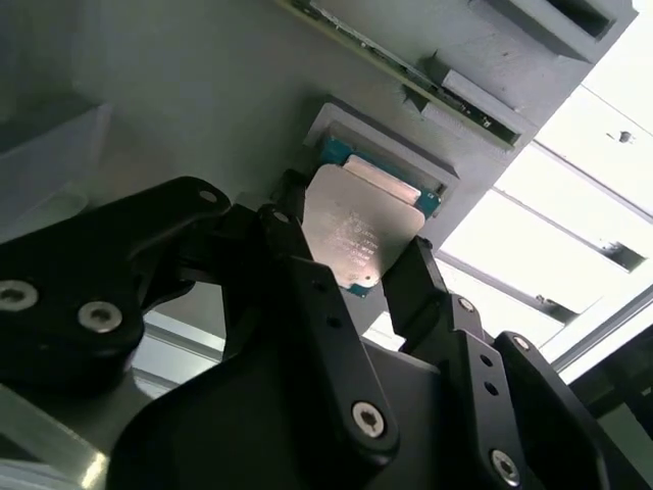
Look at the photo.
Operator: distance from camera to the surface at (x=281, y=134)?
A. 0.15 m B. 1.43 m C. 0.32 m D. 0.68 m
Robot: A
Operator: Of the surface at (x=465, y=227) and the surface at (x=346, y=106), which has the smaller depth?
A. the surface at (x=465, y=227) B. the surface at (x=346, y=106)
Robot: B
Operator: Estimate how far from the lens the surface at (x=562, y=110) is.
A. 0.06 m B. 0.04 m C. 0.10 m D. 0.15 m
Robot: D
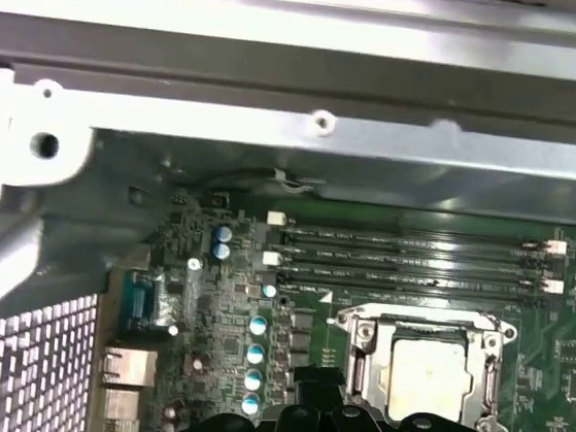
Operator: distance from camera to the surface at (x=508, y=357)?
A. 0.23 m B. 0.08 m C. 0.38 m D. 0.13 m
Robot: A
Operator: Of the surface at (x=339, y=75) and the surface at (x=175, y=381), which has the smaller depth?
A. the surface at (x=339, y=75) B. the surface at (x=175, y=381)
Robot: A
Operator: Estimate how far from the lens the surface at (x=203, y=268) is.
A. 0.22 m B. 0.38 m
Robot: A
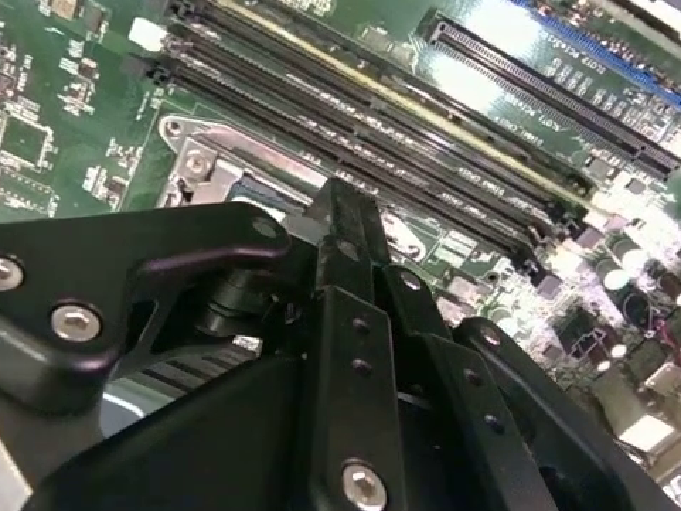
Operator: distance from camera to the surface at (x=436, y=254)?
A. 0.64 m B. 0.37 m C. 0.21 m
Robot: C
Operator: Of the surface at (x=92, y=416) and the surface at (x=147, y=306), which has the smaller depth?
A. the surface at (x=147, y=306) B. the surface at (x=92, y=416)
Robot: B
Operator: Estimate how far from the lens the surface at (x=445, y=249) is.
A. 0.21 m B. 0.35 m C. 1.01 m D. 0.60 m
Robot: A
